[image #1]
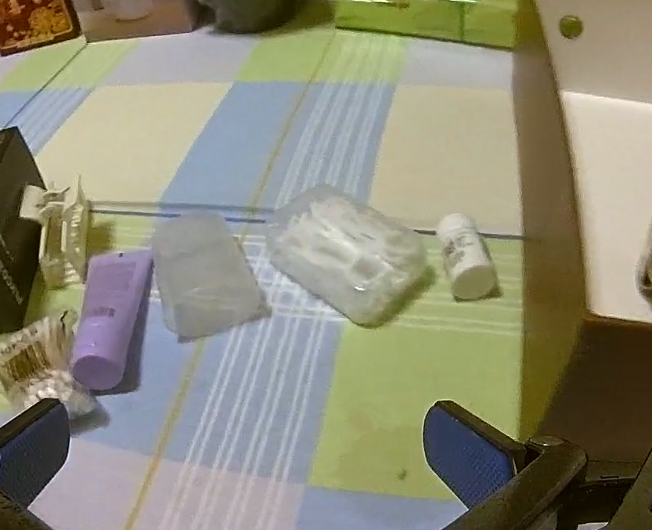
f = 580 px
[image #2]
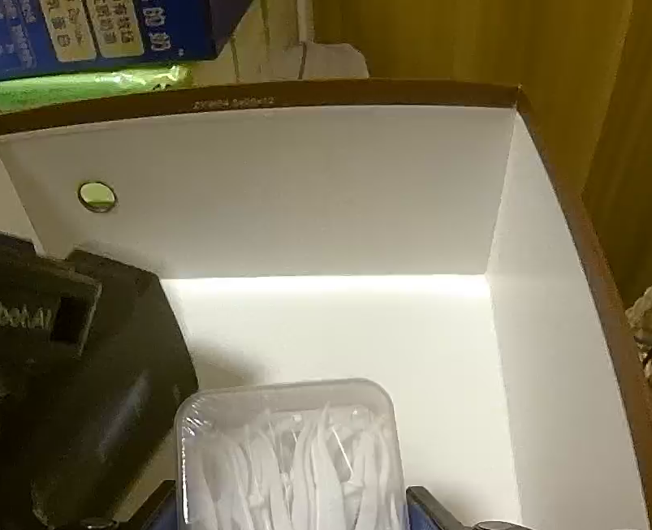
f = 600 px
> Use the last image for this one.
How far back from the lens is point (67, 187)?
27.9 cm
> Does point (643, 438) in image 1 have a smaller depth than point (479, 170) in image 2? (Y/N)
Y
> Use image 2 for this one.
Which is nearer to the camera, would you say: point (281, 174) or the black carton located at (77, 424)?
the black carton located at (77, 424)
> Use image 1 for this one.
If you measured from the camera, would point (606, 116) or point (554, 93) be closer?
point (554, 93)
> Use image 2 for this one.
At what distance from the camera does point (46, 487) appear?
17.6 cm
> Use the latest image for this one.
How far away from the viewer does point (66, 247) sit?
30.7 cm
